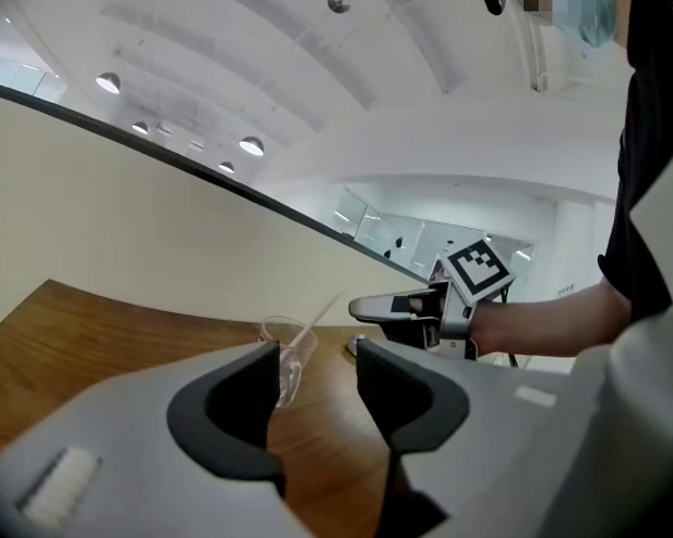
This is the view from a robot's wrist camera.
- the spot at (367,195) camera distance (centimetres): 429.9
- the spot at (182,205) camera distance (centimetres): 25.2
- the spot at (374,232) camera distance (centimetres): 485.5
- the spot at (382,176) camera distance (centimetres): 251.9
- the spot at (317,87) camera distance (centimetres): 254.9
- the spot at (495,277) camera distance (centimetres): 16.5
